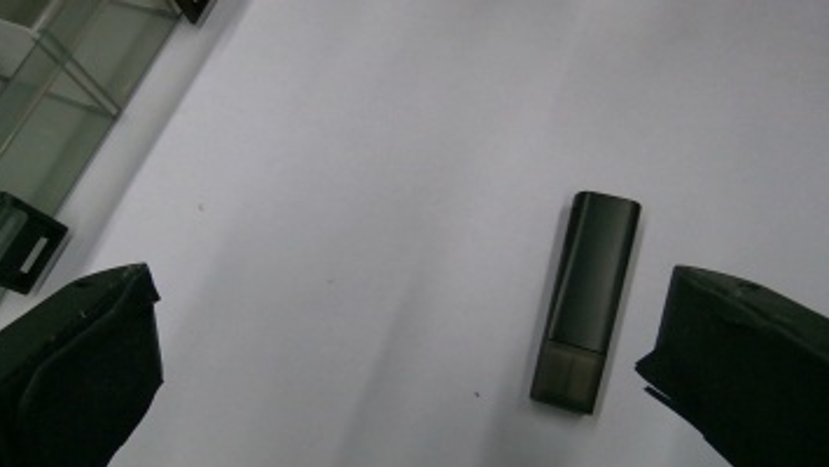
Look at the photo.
Input: The black rectangular bar @ [603, 220] width?
Output: 17 millimetres.
Input: how long is the black rectangular bar @ [603, 220] actually, not in the image
Output: 60 millimetres.
